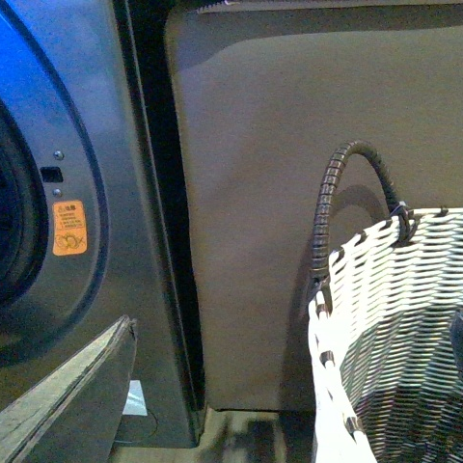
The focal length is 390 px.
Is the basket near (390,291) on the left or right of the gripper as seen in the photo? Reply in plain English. With respect to the fingers, the basket near (390,291) is located on the right.
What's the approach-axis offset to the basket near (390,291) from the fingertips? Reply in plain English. The approach-axis offset between the TCP and the basket near (390,291) is 9 inches.
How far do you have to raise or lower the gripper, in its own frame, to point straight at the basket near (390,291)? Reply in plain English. The gripper's vertical error to the basket near (390,291), expressed in its own frame, is 7 inches down.
